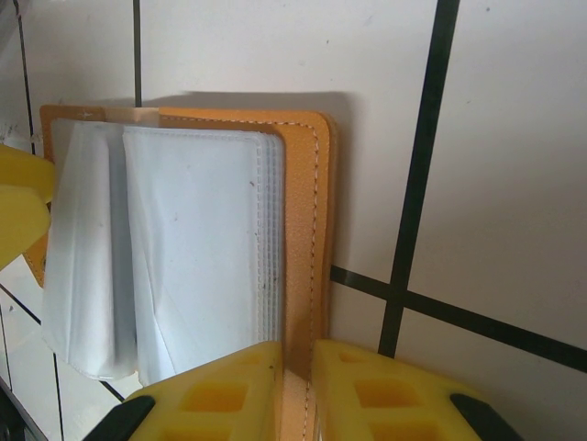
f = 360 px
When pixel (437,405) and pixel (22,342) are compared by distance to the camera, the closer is pixel (437,405).
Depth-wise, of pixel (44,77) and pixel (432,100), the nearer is pixel (432,100).
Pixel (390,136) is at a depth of 7.4 cm.
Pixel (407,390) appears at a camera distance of 6.9 cm.
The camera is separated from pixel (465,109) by 6.5 cm.
